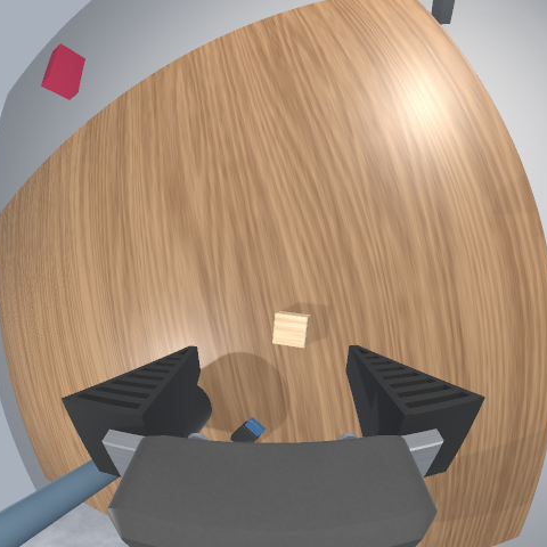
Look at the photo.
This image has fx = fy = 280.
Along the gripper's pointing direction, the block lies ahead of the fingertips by 11.3 cm.
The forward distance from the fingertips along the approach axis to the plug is 9.9 cm.
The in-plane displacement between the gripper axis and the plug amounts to 2.3 cm to the left and 15.6 cm down.
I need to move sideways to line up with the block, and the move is 1.6 cm to the right.
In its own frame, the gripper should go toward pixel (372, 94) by 10.2 cm to the right and 18.5 cm up.
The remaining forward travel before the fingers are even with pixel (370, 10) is 20.0 cm.
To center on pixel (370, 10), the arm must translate right.
